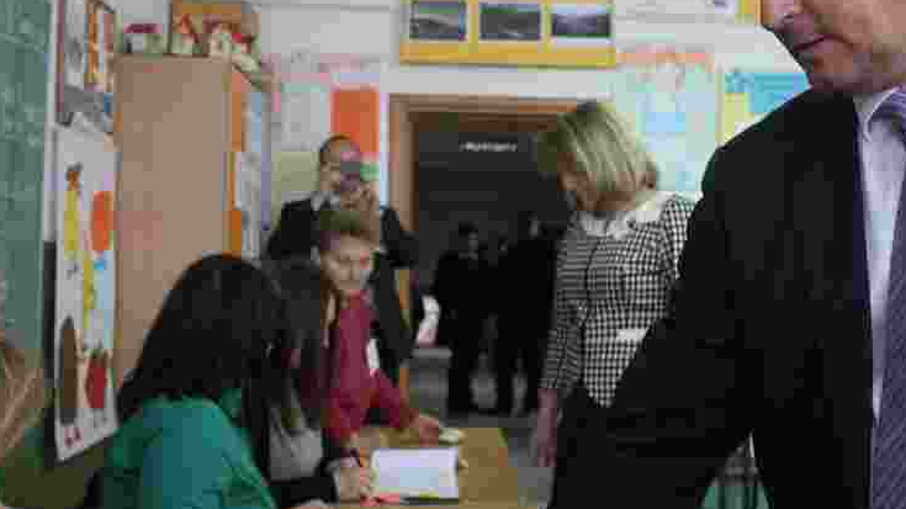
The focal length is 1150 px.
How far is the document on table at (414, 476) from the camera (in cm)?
271.5
